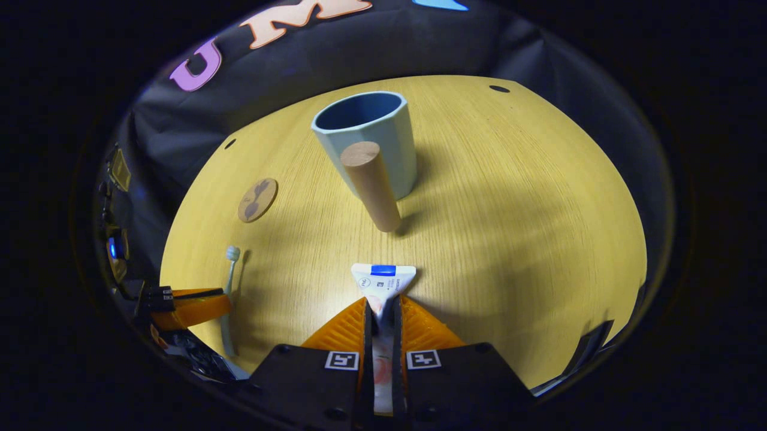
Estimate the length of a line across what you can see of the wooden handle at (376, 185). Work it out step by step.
True size: about 1.8 cm
Edge pixels: (357, 192), (388, 182)
Size in pixels = sqrt((388 - 357)^2 + (192 - 182)^2) = 33 px
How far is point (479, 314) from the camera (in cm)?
11.8
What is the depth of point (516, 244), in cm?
13.7
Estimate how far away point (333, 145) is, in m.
0.12
